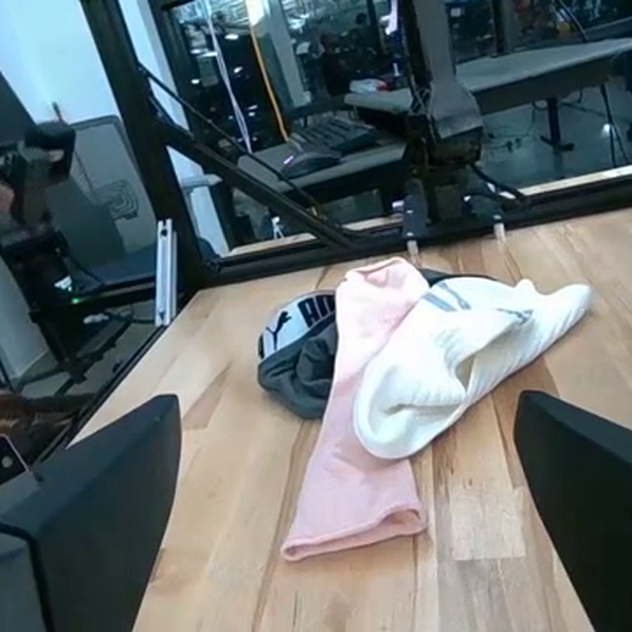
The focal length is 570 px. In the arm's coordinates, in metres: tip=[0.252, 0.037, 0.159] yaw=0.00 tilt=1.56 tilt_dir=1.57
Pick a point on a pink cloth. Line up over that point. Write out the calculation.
Pink cloth: at (357, 502)
Where the gripper would land: below the picture
Error right in the picture ≈ -0.021 m
Error up in the picture ≈ 0.177 m
Picture right, in the arm's axes = (cos(yaw), sin(yaw)) = (cos(0.00), sin(0.00)) = (1.000, 0.000)
Picture up, in the arm's axes = (-sin(yaw), cos(yaw)) = (0.000, 1.000)
Move = error right × picture right + error up × picture up = -0.021 × (1.000, 0.000) + 0.177 × (0.000, 1.000) = (-0.021, 0.177) m
Goal = tip + move = (0.252, 0.037) + (-0.021, 0.177) = (0.231, 0.214) m
Distance to move = √((-0.021)² + 0.177²) = 0.178 m
Lined up to begin with (within 0.02 m)? 0.178 ≥ 0.02, so no
